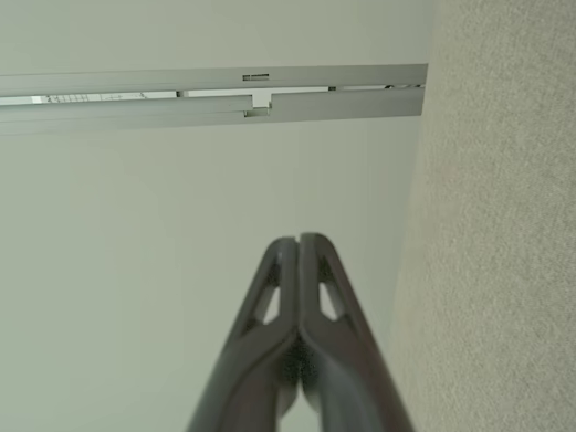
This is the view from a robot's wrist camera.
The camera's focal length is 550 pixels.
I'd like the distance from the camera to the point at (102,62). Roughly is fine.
0.68m
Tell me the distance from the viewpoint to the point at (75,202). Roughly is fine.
0.76m
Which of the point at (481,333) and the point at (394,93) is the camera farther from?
The point at (394,93)
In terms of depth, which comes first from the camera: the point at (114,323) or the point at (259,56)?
The point at (259,56)
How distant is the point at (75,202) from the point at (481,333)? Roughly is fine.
0.62m
